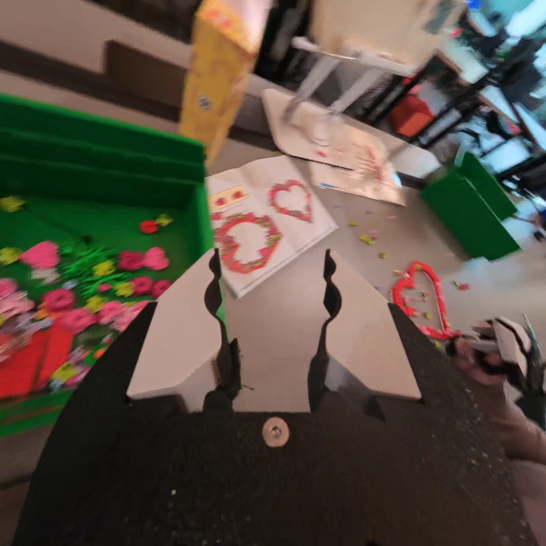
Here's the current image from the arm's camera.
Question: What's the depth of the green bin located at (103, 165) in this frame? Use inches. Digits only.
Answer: 8.5

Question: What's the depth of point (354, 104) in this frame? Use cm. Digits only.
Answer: 233.6

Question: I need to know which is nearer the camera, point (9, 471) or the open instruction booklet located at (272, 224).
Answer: point (9, 471)

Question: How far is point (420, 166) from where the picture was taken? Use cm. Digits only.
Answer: 71.7

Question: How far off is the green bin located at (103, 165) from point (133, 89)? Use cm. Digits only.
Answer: 19.9

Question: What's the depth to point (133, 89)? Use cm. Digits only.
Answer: 32.7

